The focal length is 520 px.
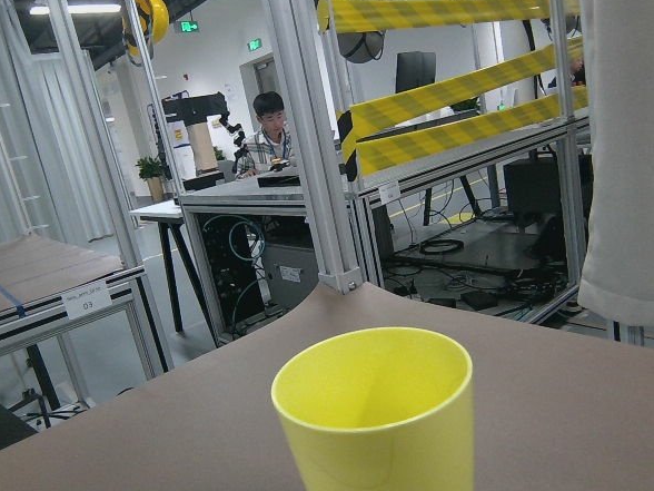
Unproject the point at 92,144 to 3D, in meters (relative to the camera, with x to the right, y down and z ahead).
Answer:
(-0.441, -0.191, 0.964)

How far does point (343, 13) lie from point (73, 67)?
713mm

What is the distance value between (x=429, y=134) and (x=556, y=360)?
1.332 m

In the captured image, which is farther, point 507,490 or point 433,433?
point 507,490

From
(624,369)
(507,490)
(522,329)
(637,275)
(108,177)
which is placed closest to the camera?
(507,490)

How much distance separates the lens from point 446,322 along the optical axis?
0.440 m

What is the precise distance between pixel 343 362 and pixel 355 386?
0.044ft

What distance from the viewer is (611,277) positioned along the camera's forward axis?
2.947 feet

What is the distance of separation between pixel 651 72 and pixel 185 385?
78.7cm

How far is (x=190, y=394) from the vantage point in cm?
40.7

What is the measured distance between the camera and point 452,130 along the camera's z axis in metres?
1.674

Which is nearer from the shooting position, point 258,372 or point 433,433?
point 433,433

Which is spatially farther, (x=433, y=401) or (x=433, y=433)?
(x=433, y=401)

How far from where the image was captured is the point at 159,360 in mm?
1057

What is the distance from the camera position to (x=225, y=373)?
43.0cm

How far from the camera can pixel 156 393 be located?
0.419 metres

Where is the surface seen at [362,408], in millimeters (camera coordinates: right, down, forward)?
(16, 76, 242)

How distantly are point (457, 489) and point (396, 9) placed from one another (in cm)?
150.9

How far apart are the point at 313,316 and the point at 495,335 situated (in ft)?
0.569

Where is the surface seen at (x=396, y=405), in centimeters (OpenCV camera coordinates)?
(3.2, 7.4, 23.9)

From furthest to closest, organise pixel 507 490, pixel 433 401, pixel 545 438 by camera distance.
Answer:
pixel 545 438
pixel 507 490
pixel 433 401

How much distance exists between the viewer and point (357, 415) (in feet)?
0.792

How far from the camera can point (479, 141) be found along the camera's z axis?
1758 mm
